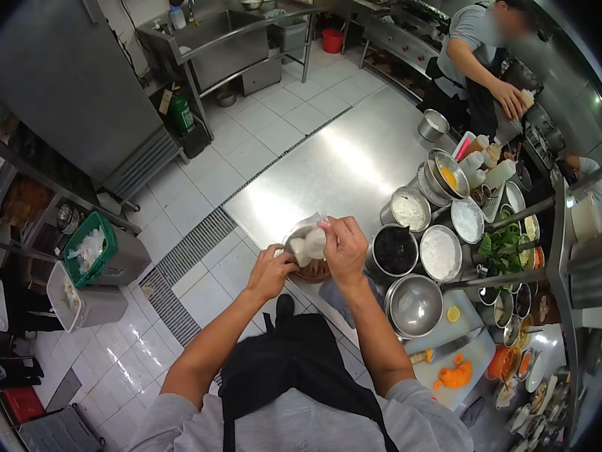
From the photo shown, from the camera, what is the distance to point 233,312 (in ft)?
1.42

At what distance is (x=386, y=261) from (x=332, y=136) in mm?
461

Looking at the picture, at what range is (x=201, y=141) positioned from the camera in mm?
1628

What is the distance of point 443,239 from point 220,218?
1396 millimetres

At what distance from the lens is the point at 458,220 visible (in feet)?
2.10

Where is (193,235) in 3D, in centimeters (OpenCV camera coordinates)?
(-75.3, 6.1, 150.1)

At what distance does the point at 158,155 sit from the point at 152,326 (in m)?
1.20

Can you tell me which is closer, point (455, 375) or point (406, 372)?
point (406, 372)

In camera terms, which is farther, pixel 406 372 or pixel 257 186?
pixel 257 186

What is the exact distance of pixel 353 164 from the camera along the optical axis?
738 mm

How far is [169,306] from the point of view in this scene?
135.2cm

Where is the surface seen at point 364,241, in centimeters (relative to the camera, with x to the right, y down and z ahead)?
(10.7, 2.5, 37.7)

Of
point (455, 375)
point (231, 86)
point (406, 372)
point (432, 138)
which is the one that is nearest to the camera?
point (406, 372)

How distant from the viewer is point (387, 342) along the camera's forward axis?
365mm

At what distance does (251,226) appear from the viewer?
2.089 ft

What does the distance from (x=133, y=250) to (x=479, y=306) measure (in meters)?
2.12

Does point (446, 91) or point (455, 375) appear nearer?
point (455, 375)

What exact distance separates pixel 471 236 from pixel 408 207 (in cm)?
28.4

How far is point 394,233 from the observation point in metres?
0.59

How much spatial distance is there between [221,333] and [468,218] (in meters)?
0.80

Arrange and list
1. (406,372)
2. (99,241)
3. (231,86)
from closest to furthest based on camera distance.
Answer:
(406,372) → (99,241) → (231,86)

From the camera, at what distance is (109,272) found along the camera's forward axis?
1.05 metres

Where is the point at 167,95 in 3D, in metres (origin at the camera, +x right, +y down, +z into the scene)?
(-0.875, -0.893, 1.177)
